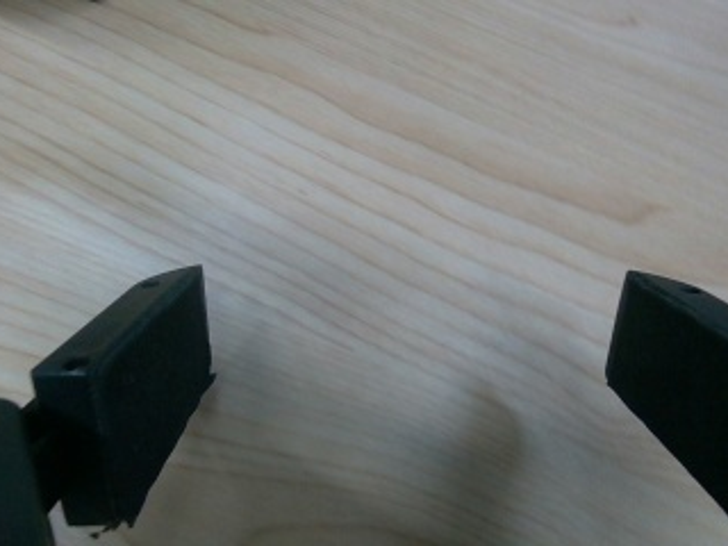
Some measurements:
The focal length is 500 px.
### Report the depth value at point (533, 490). Use cm. Reply in plain English.
Roughly 10.7 centimetres.

### From this vantage point, how far off is point (351, 508) in cm? Reply in plain English.
Maybe 9.8 centimetres.

### What distance separates point (356, 137) from the camera in cm? Reply in plain English.
14.3 centimetres.

### Could you estimate how far point (417, 98) is from the camera in cm? Reply in plain English.
Approximately 15.6 centimetres.

### i need the depth for point (524, 126)
Use cm. Reply in plain English.
Close to 16.0 centimetres.

